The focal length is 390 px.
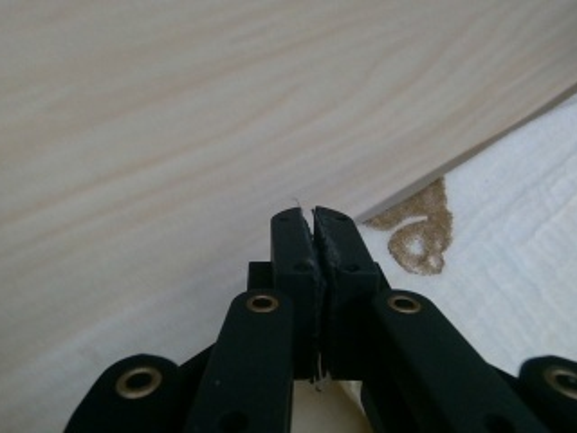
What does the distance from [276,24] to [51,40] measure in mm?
122

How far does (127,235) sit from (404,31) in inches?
7.77

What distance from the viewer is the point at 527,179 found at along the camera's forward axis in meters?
0.183

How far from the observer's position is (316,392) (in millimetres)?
112

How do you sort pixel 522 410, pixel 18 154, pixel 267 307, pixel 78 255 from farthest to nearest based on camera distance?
pixel 18 154
pixel 78 255
pixel 267 307
pixel 522 410

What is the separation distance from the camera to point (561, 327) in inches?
5.71

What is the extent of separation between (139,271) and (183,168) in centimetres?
4.8

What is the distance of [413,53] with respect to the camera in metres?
0.225

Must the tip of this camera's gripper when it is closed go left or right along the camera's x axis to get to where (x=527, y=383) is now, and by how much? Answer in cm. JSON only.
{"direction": "right", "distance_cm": 3.0}

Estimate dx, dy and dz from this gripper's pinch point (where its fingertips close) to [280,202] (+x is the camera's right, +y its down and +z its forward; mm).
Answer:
(-9, -13, 47)

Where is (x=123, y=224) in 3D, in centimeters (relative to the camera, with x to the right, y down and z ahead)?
(-6.3, 0.3, 14.7)

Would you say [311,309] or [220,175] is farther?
[220,175]

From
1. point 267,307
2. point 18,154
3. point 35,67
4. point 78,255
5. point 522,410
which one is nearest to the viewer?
point 522,410

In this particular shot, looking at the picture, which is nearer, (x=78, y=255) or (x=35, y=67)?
(x=78, y=255)

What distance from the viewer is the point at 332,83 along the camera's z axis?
0.666ft

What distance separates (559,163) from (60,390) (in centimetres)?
22.7

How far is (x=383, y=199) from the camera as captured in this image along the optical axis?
0.549ft

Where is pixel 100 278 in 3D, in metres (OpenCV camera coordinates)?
(-0.067, 0.022, 0.135)

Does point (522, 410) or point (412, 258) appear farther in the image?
point (412, 258)

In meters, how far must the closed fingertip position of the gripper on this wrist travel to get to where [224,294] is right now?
0.042

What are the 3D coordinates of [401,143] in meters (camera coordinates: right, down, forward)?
(0.053, -0.034, 0.186)

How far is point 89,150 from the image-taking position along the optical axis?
0.537ft

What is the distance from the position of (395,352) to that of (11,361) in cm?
12.0

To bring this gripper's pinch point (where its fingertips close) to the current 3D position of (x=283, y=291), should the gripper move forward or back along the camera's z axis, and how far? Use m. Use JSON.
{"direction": "back", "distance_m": 0.032}

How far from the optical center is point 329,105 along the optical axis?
0.194 meters

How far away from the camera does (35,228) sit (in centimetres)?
14.2
